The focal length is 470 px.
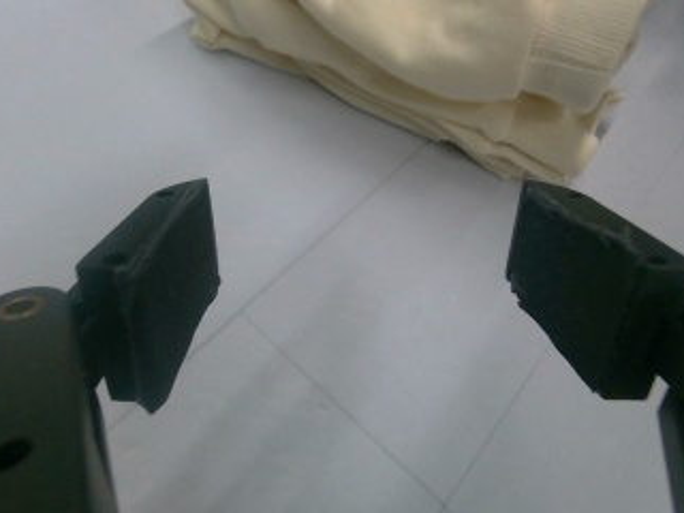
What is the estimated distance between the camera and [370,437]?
15.2 cm

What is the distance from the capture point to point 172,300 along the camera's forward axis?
0.285 feet

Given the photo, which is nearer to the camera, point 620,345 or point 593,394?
point 620,345

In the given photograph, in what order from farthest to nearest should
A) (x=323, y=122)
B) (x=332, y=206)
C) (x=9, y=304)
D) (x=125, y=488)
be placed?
(x=323, y=122), (x=332, y=206), (x=125, y=488), (x=9, y=304)

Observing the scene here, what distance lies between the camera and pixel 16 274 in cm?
16.0

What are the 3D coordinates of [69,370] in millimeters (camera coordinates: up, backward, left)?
(-15, -60, 36)

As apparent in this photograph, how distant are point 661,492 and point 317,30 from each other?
8.50 inches

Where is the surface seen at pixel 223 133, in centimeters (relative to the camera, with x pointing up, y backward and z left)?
(5.4, -20.3, 5.2)

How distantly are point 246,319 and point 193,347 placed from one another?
0.067 ft

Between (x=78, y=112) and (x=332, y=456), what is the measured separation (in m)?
0.175

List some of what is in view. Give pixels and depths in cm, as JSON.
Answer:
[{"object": "garment", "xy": [434, 73], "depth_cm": 18.1}]

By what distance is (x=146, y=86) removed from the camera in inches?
8.25

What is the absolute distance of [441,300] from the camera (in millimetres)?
180

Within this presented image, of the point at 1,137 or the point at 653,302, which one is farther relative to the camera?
the point at 1,137

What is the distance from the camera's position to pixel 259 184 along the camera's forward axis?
0.193 meters

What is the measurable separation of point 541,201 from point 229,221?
0.121 meters

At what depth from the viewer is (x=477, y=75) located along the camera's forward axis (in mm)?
177

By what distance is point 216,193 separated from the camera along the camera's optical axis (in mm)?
188
